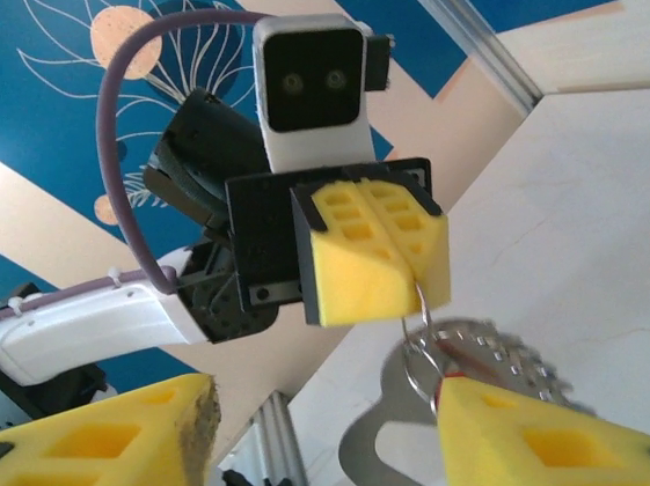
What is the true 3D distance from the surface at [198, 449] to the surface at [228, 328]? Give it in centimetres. approx. 23.8 centimetres
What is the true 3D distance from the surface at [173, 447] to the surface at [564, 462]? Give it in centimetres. approx. 6.2 centimetres
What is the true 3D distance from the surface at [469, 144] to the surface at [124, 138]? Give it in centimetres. approx. 59.7 centimetres
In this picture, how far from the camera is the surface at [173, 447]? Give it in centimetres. approx. 7.1 centimetres
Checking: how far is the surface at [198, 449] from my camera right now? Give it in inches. approx. 3.3 inches
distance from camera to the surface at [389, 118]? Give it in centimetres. approx. 79.1 centimetres
